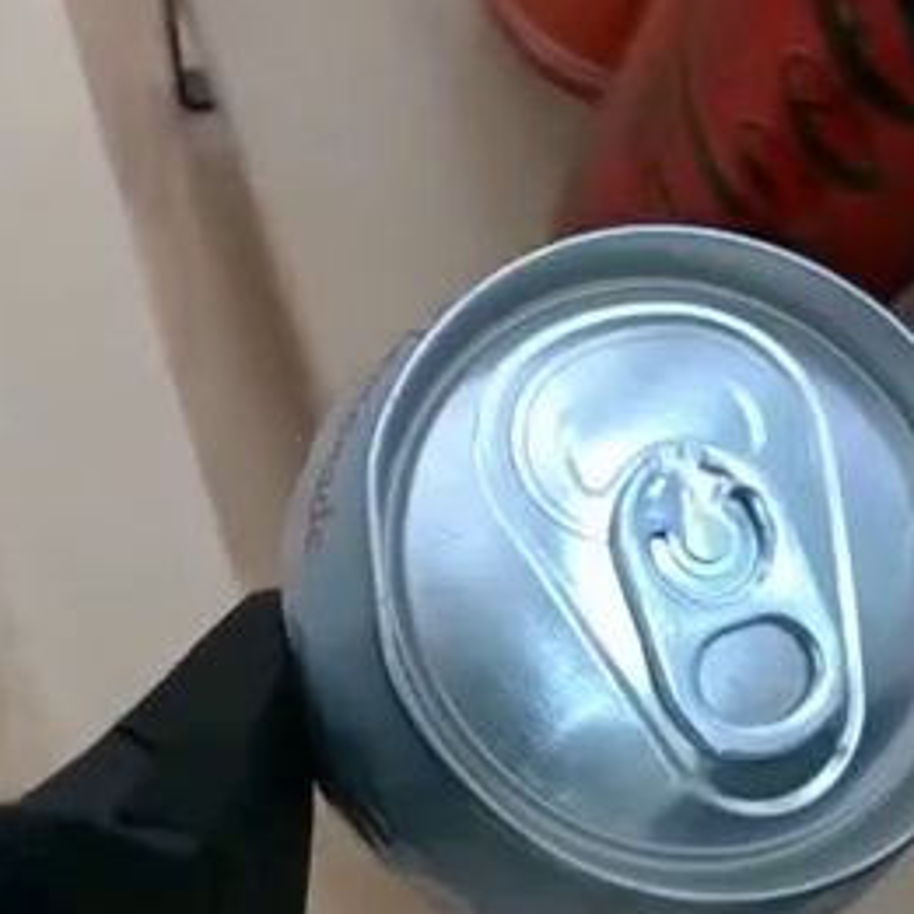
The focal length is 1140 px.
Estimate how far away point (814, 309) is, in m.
0.095
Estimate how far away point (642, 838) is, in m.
0.080
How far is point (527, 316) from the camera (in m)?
0.091
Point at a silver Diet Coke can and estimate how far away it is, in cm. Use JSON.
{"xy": [653, 572], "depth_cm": 8.5}
